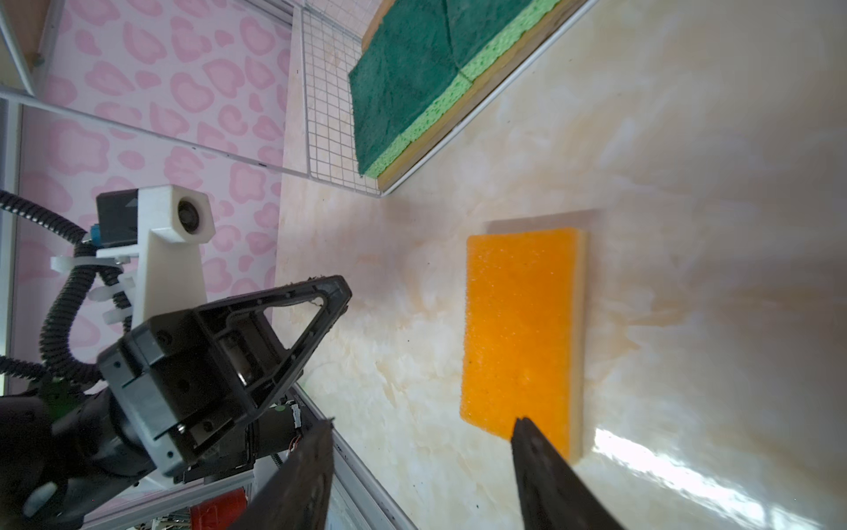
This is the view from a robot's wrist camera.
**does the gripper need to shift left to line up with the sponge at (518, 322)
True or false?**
false

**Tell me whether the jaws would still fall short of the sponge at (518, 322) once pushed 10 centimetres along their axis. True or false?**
false

